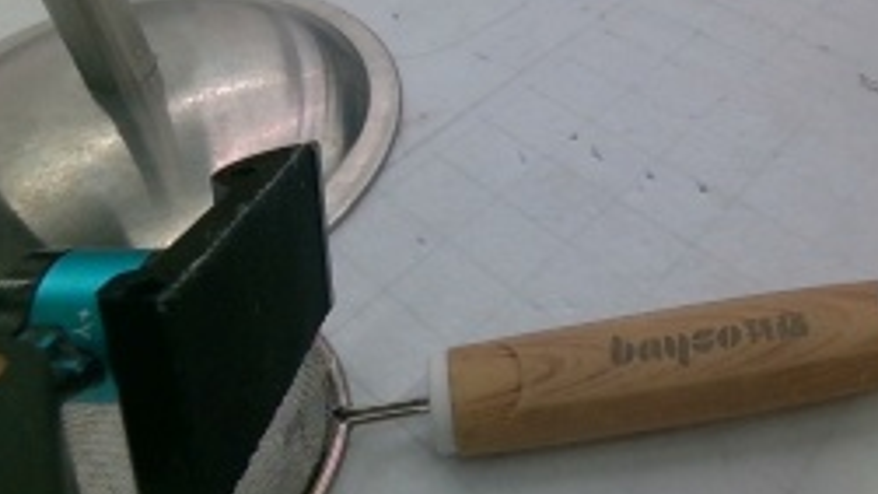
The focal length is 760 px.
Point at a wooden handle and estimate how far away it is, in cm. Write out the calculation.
Pixel: (669, 366)
Endpoints: (665, 309), (684, 426)
Span in the image = sqrt((684 - 665)^2 + (426 - 309)^2) = 119 px
Real span: about 2.3 cm
Distance = focal length * real span / span in the image = 760 * 2.3 / 119 = 14.7 cm
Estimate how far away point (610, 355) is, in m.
0.146
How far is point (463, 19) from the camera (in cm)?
26.2
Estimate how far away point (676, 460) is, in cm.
14.9
